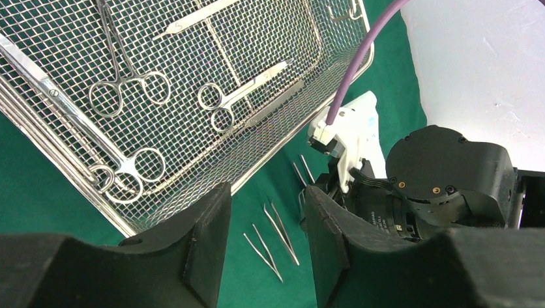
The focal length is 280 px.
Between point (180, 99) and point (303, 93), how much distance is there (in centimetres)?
16.0

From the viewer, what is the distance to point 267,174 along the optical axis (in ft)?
1.138

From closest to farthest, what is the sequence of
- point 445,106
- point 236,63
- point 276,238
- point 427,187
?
1. point 427,187
2. point 236,63
3. point 276,238
4. point 445,106

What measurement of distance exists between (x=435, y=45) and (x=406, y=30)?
63 millimetres

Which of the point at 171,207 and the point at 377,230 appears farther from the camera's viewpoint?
the point at 171,207

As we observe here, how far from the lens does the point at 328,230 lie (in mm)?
88

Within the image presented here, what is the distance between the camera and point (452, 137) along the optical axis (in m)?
0.187

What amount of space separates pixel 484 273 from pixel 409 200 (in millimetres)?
178

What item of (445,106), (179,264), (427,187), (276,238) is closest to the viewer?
(179,264)

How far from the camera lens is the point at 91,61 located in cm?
21.6

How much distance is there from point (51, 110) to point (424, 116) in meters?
0.678

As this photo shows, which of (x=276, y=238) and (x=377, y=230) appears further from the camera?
(x=276, y=238)

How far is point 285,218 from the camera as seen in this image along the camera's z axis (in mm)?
373

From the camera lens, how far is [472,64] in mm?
537

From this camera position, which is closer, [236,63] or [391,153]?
[391,153]

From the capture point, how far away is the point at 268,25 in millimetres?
329

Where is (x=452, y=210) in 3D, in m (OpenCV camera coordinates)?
(0.123, 0.038, 0.191)

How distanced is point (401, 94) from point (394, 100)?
35 millimetres

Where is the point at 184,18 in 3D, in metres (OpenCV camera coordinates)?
(-0.082, -0.126, 0.261)

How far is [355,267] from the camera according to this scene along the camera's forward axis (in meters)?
0.060

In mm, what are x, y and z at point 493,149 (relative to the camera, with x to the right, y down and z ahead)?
(134, -3, 170)

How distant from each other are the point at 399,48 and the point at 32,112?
1.893 ft

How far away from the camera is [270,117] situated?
0.333 metres
